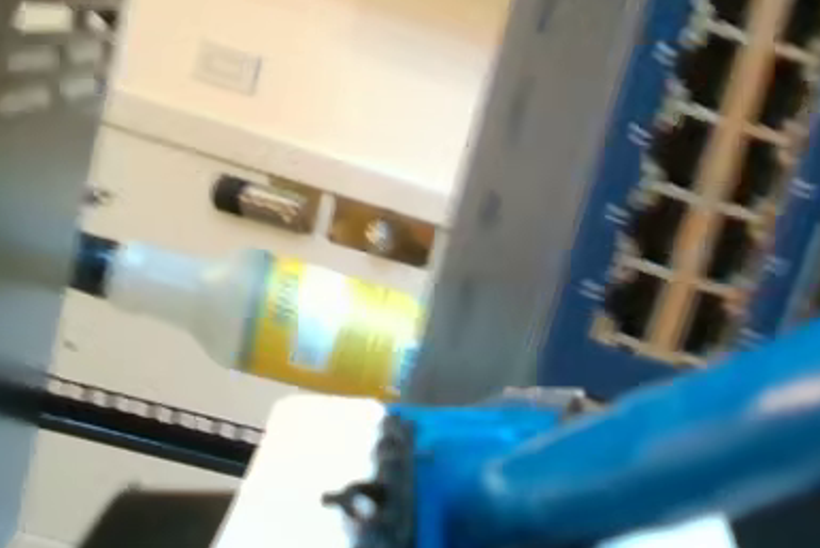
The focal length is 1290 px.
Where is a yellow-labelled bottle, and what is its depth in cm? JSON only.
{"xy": [301, 316], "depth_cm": 70.6}
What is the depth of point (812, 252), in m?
0.238
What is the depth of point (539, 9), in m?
0.356
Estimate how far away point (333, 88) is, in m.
2.583
